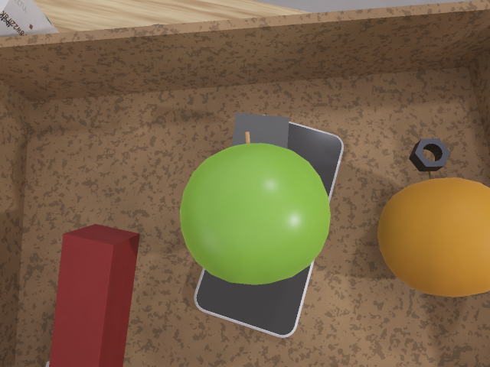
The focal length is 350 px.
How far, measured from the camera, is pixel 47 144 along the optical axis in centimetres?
28.2

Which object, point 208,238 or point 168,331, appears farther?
point 168,331

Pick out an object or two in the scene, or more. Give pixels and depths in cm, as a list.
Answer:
- nut [435,148]: 23.1 cm

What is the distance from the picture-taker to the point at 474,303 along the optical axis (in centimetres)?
25.3

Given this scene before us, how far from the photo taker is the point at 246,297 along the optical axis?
0.247 metres

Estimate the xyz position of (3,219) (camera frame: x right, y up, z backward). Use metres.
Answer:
(-0.169, -0.025, -0.246)

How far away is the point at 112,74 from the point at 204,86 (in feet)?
0.232

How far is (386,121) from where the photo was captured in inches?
11.21

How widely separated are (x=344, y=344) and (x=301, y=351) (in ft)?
0.100

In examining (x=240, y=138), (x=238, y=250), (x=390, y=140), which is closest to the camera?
(x=238, y=250)

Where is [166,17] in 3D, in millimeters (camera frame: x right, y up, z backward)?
(-69, 147, -311)

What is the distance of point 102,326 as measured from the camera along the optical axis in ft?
0.629

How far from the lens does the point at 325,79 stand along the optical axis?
293 millimetres

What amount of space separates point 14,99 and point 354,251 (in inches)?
11.14

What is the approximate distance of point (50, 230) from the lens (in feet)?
0.875

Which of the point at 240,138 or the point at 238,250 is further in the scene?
the point at 240,138

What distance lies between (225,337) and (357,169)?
160mm

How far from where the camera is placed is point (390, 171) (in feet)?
0.903
